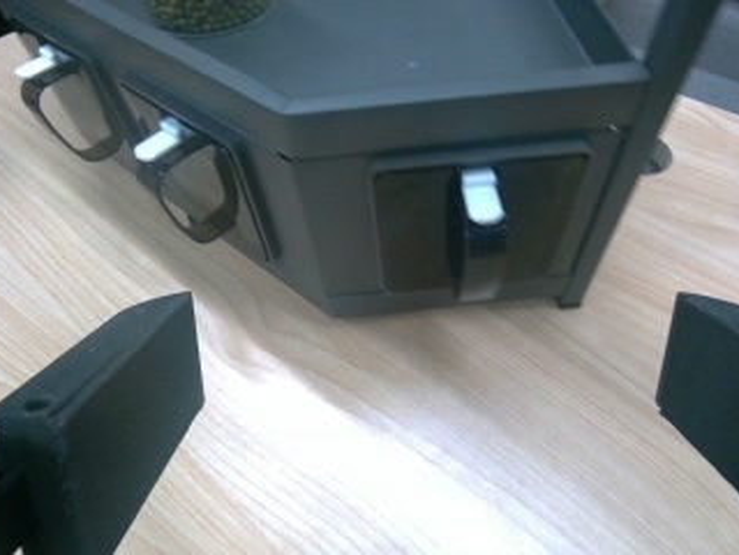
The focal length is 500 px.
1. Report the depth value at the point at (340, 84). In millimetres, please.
Approx. 205 mm
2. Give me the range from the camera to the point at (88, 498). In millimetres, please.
Approx. 64 mm
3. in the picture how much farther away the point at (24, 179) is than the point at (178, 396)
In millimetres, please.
Approx. 281 mm
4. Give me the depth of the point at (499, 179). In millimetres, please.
Approx. 186 mm
